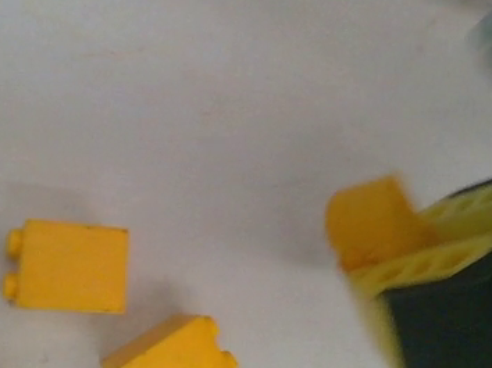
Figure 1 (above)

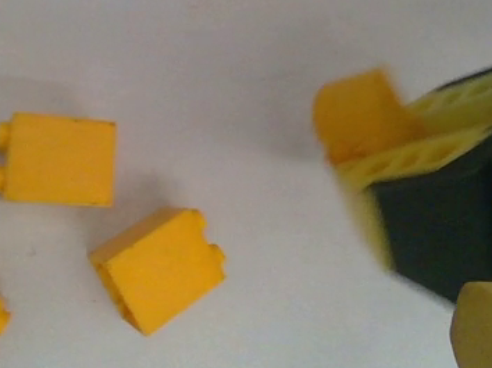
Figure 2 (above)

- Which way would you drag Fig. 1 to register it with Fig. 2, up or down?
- Up
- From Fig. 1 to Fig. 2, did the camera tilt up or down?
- Down
